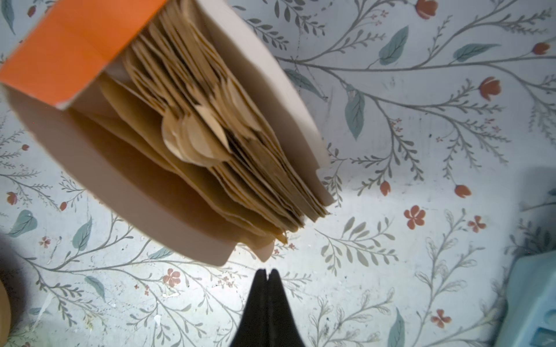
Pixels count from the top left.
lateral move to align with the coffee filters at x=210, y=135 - 0.7 inches left
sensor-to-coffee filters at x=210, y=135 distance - 2.5 inches
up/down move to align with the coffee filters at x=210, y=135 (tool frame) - 2.7 inches up
